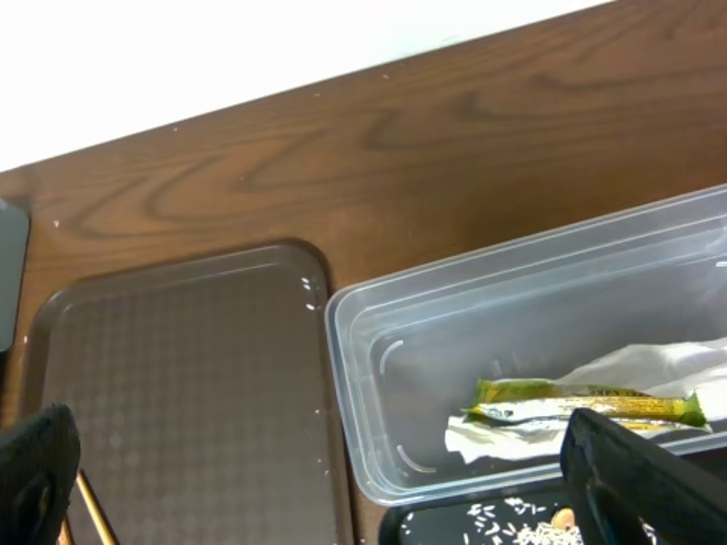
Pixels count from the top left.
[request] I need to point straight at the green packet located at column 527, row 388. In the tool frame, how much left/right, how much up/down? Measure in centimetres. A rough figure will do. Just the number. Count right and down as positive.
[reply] 15, 14
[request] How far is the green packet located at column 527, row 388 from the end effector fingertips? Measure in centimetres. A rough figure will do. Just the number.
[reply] 29
